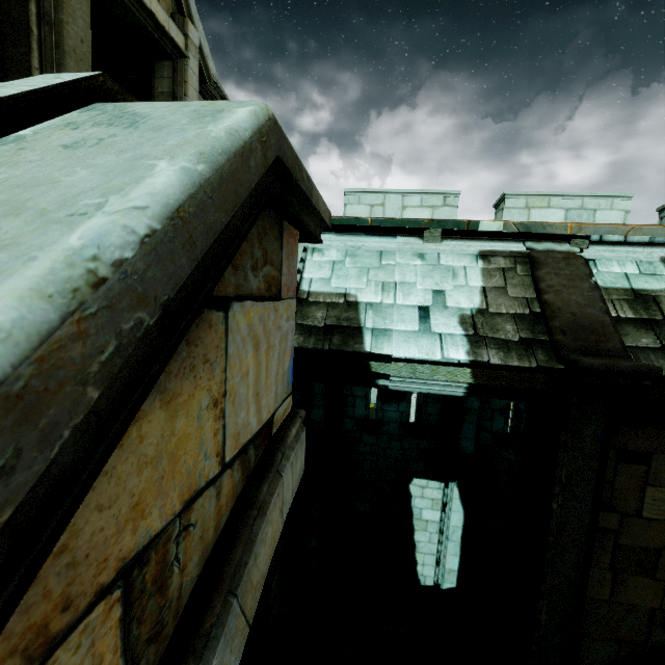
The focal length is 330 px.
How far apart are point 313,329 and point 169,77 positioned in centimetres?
744

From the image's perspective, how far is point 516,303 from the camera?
4.01 m

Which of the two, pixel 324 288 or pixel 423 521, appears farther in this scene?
pixel 423 521

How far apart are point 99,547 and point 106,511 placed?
0.27 feet

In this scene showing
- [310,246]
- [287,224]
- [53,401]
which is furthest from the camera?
[310,246]

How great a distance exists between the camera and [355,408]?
26.6 feet

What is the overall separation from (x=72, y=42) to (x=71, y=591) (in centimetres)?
660

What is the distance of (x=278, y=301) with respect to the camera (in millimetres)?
2248

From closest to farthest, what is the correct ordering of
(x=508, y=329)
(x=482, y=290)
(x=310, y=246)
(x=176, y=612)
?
(x=176, y=612) → (x=508, y=329) → (x=482, y=290) → (x=310, y=246)

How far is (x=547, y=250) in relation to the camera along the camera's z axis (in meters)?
4.36

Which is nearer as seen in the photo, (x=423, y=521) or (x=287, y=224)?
(x=287, y=224)

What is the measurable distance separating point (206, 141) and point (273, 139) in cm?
53

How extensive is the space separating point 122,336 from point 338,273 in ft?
12.8

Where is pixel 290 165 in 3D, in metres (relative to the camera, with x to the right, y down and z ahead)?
(-0.22, -0.88, 1.76)

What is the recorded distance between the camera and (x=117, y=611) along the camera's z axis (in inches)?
36.8

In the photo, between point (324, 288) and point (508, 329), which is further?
point (324, 288)

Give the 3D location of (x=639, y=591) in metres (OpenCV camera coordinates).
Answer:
(3.60, 3.04, 3.89)

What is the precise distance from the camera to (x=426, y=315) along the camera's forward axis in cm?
401

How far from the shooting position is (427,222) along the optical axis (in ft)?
15.0

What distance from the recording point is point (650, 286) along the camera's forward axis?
13.1 ft

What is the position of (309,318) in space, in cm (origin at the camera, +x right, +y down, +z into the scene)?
(-29, -17, 407)

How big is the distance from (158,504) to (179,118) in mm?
1376

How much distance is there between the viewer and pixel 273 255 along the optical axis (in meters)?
2.07
